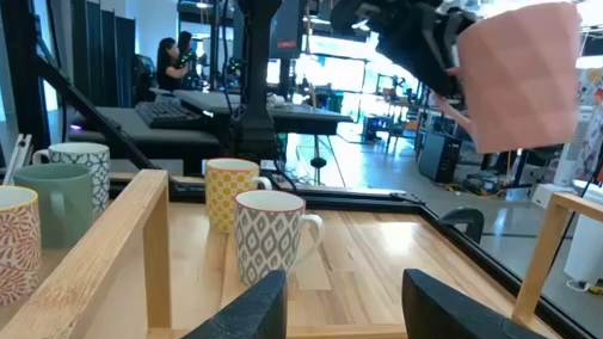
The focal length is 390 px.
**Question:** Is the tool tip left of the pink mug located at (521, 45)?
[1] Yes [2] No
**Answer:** 1

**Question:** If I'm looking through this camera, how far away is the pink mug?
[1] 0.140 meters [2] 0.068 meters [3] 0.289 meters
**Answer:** 3

